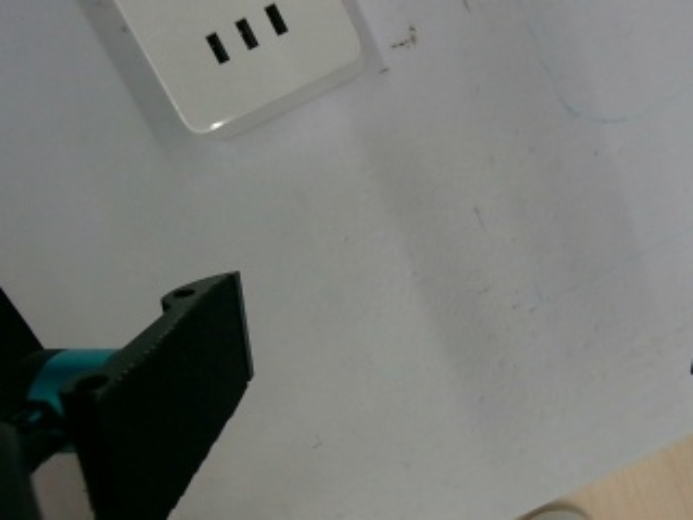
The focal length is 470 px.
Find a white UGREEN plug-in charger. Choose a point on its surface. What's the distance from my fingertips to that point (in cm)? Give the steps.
Where the fingertips would meet: at (456, 286), depth ≈ 11.2 cm
White UGREEN plug-in charger: at (245, 57), depth ≈ 20.0 cm
Forward = object depth - fingertip depth = 20.0 - 11.2 = 8.8 cm
Right of the fingertips ≈ -8.3 cm
Down from the fingertips ≈ -9.3 cm
Straight-line distance = √(forward² + right² + down²) = √(8.8² + (-8.3)² + (-9.3)²) = 15.3 cm
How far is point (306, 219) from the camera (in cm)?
24.3
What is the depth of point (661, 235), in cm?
26.0
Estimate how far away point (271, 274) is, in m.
0.247
